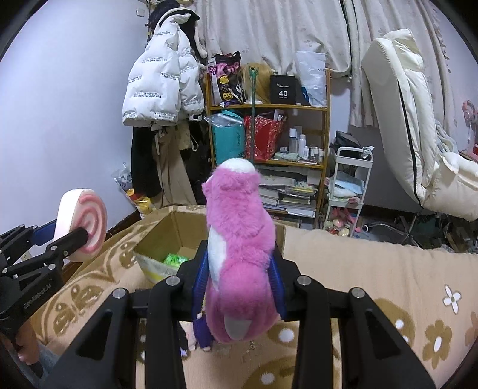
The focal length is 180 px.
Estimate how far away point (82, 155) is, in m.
0.818
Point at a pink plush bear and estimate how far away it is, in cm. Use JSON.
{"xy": [241, 311], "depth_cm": 8.0}
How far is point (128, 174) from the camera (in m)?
1.056
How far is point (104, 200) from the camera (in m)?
1.016
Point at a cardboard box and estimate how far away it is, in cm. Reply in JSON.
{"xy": [179, 232], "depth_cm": 41.3}
